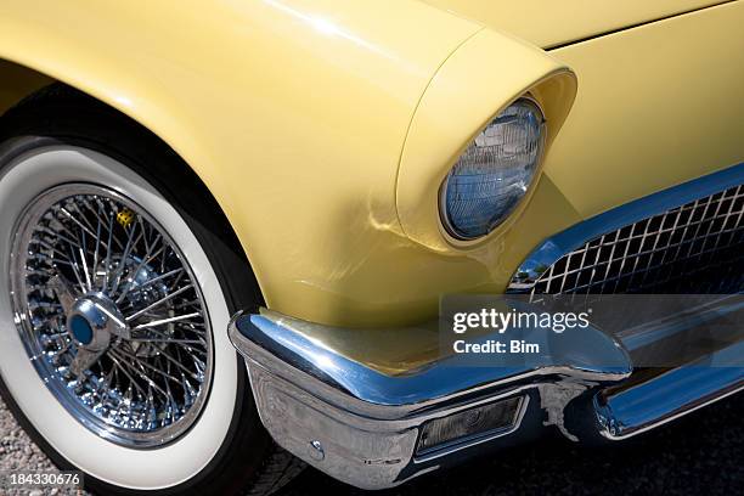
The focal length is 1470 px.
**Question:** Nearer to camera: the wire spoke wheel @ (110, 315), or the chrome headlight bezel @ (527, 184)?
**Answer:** Looks like the chrome headlight bezel.

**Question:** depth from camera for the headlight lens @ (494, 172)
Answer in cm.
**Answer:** Depth: 161.8 cm.

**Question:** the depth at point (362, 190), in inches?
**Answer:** About 62.0 in from the camera.

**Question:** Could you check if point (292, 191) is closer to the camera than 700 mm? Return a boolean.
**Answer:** false

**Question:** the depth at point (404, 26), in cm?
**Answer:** It's about 159.8 cm away.

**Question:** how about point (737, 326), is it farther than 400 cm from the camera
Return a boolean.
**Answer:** false

